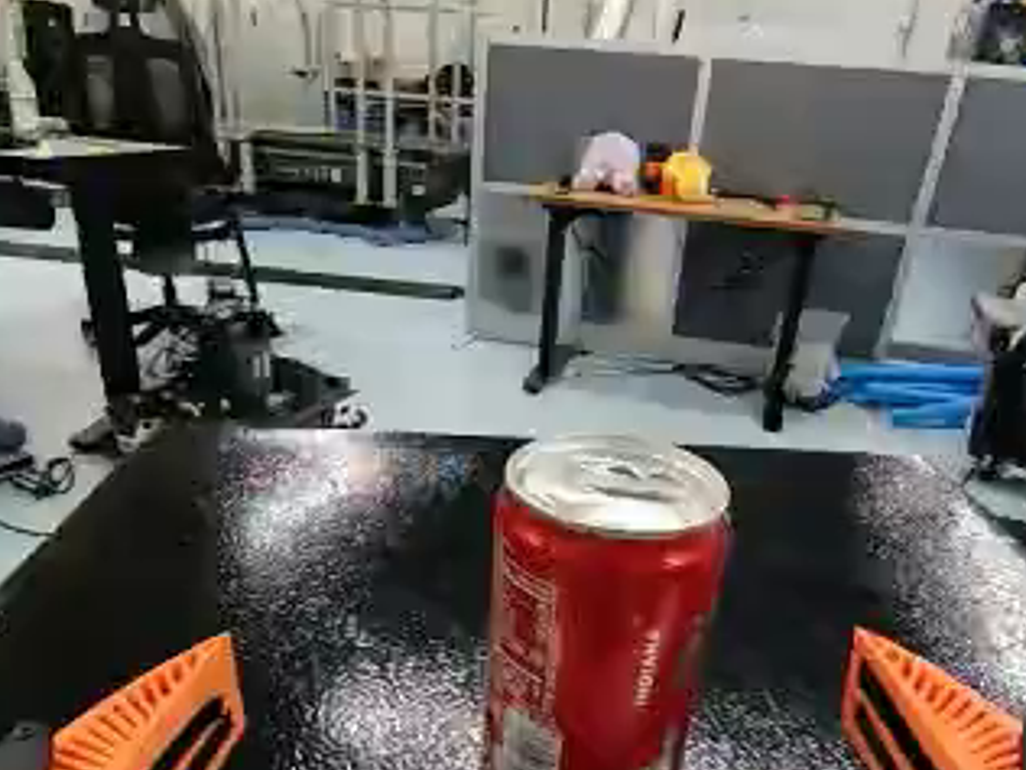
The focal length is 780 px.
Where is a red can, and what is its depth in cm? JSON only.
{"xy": [615, 534], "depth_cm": 17.8}
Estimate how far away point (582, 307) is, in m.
3.275
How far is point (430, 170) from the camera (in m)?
5.615
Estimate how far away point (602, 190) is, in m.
2.712
